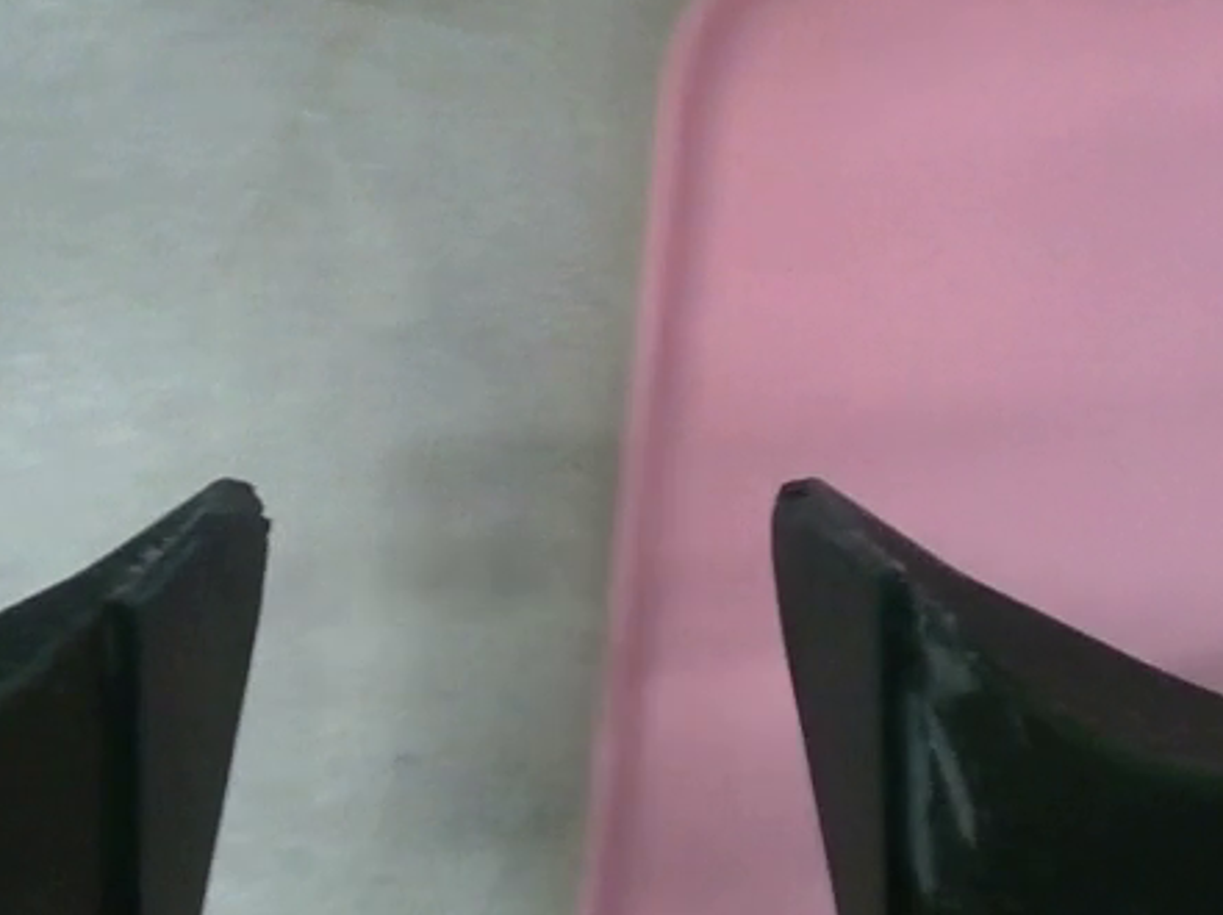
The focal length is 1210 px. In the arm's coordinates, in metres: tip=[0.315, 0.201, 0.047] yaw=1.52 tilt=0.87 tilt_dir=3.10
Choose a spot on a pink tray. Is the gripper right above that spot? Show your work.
Pink tray: at (1166, 256)
Going straight down, the gripper lands at: (521, 471)
Offset right in the picture ≈ 0.100 m
Offset up in the picture ≈ 0.034 m
Picture right, in the arm's axes = (cos(yaw), sin(yaw)) = (cos(1.52), sin(1.52)) = (0.051, 0.999)
Picture up, in the arm's axes = (-sin(yaw), cos(yaw)) = (-0.999, 0.051)
Move = offset right × picture right + offset up × picture up = 0.100 × (0.051, 0.999) + 0.034 × (-0.999, 0.051) = (-0.029, 0.102) m
New position = tip + move = (0.315, 0.201) + (-0.029, 0.102) = (0.286, 0.303) m
Distance to move = √((-0.029)² + 0.102²) = 0.106 m
Lined up (within 0.02 m)? 0.106 ≥ 0.02, so no
